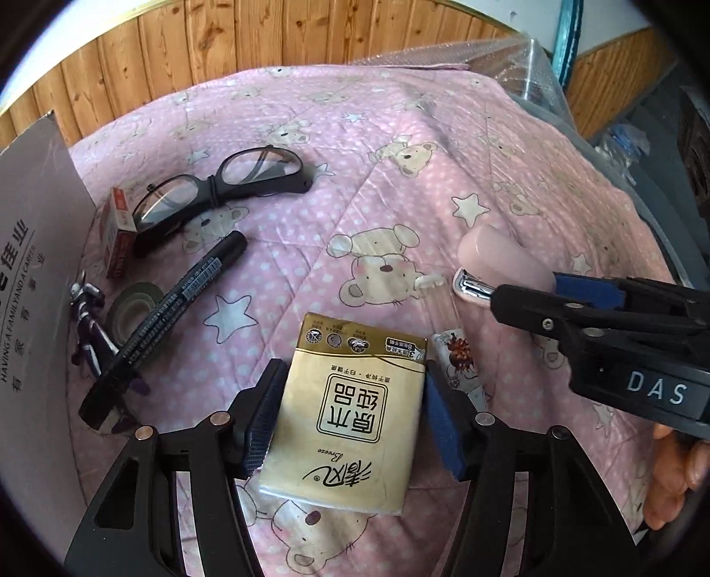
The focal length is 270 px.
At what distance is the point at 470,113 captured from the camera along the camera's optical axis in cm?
34.0

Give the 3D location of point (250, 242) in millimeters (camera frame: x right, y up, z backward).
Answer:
(-63, 32, -159)

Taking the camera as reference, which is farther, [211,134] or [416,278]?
[211,134]

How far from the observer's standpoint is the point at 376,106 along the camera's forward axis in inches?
11.64

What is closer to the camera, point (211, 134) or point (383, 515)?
point (383, 515)

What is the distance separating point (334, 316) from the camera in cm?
13.7

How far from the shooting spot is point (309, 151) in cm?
21.8

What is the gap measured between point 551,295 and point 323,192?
15.8cm

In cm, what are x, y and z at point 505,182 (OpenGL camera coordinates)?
(15.5, 11.2, -22.8)

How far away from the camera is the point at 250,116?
0.261 m

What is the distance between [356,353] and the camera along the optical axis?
0.341 feet

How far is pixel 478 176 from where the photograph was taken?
22.4cm

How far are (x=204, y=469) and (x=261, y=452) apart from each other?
26 mm

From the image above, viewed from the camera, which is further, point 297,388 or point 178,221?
point 178,221

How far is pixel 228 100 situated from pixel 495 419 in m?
0.454

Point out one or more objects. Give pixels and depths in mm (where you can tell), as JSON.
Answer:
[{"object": "black marker", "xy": [173, 315], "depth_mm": 112}, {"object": "tape roll", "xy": [133, 306], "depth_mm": 123}, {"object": "small figurine", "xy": [89, 329]}, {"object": "pink bear quilt", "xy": [400, 133], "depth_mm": 246}, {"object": "stapler", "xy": [502, 262], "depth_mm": 119}, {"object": "gold tissue pack", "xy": [351, 413], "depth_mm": 92}]

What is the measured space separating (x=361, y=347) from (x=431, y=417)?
0.040 meters

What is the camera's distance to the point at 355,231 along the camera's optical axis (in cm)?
16.9
